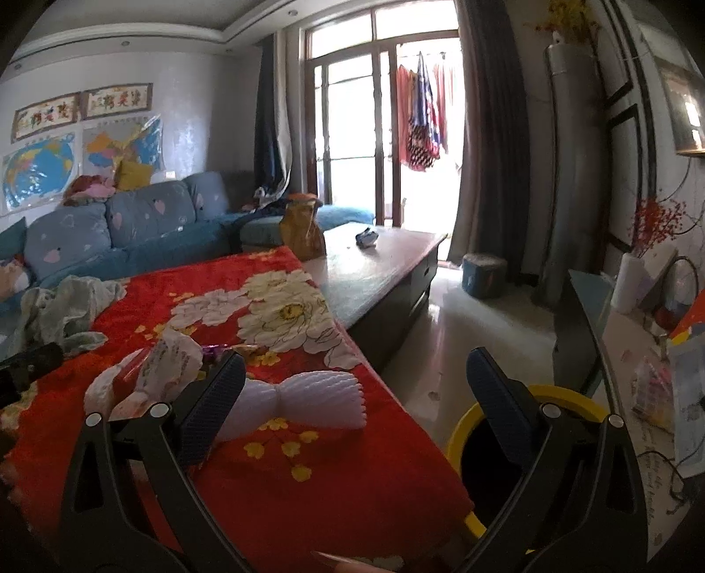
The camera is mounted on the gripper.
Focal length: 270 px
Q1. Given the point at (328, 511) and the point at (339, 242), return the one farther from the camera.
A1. The point at (339, 242) is further.

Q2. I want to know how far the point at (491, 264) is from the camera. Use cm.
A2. The depth is 160.2 centimetres.

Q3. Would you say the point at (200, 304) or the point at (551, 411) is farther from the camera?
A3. The point at (200, 304) is further away.

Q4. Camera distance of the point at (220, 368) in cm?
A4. Maybe 9.0 centimetres.

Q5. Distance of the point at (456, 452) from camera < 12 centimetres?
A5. No

